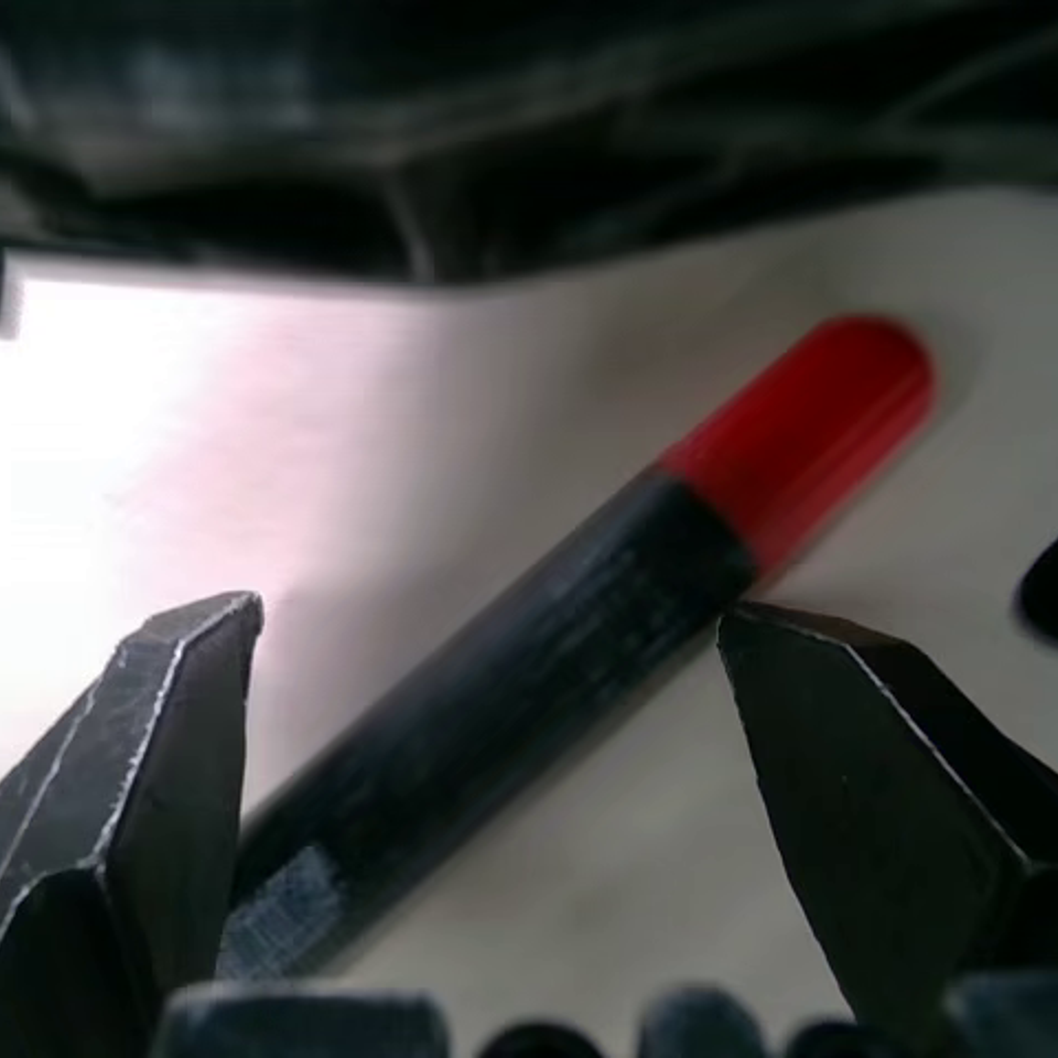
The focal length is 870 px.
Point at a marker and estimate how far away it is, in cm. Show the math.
Location: (710, 519)
Opposite edges: (507, 590), (613, 711)
Size in the image = sqrt((613 - 507)^2 + (711 - 590)^2) = 161 px
Physical size: about 1.8 cm
Depth = focal length * physical size / size in the image = 870 * 1.8 / 161 = 9.7 cm
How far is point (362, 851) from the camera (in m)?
0.10
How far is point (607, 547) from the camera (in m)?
0.10
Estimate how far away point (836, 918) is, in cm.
7.9
